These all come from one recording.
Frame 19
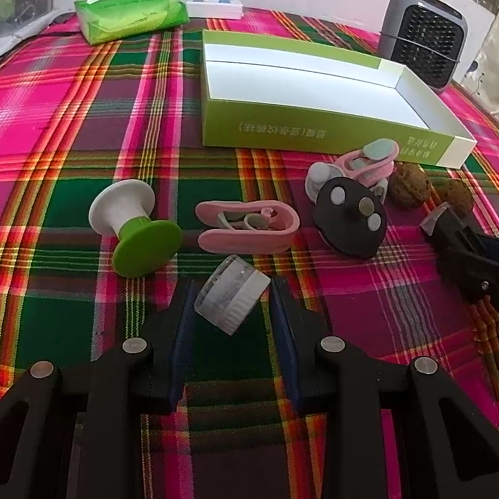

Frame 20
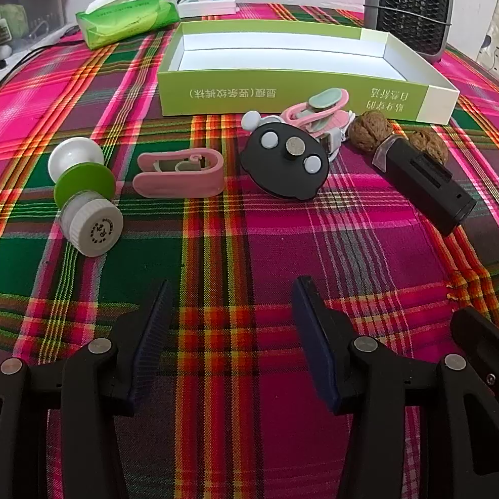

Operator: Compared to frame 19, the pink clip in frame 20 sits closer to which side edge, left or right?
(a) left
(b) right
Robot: (a)
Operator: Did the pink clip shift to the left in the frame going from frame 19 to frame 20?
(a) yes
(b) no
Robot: (a)
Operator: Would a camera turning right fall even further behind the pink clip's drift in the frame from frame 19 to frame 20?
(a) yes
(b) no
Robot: (a)
